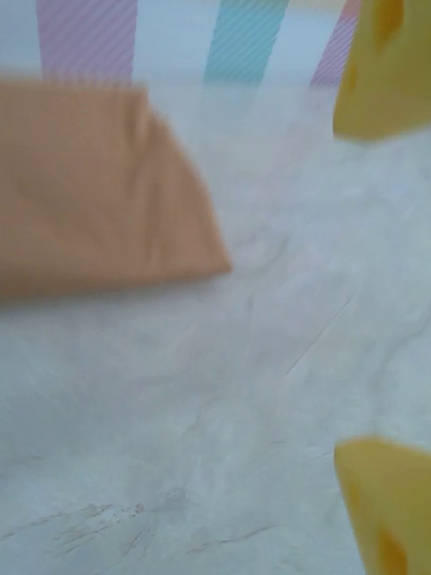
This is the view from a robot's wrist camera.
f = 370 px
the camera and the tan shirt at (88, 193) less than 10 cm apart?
No

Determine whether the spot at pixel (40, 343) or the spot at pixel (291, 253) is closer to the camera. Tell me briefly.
The spot at pixel (40, 343) is closer to the camera.

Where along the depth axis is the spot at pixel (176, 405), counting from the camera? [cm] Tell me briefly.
The depth is 19.1 cm.

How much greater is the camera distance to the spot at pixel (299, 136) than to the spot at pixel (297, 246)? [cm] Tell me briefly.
It's 11.7 cm farther away.

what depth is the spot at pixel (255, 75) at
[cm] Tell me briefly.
45.7 cm, roughly.

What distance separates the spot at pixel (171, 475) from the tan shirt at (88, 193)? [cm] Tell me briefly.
They're about 17.8 cm apart.

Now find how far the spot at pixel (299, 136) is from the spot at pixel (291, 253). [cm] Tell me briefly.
~19.0 cm

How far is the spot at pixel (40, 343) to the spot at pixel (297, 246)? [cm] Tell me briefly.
roughly 19.7 cm

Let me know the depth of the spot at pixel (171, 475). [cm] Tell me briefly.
Roughly 17.1 cm from the viewpoint.

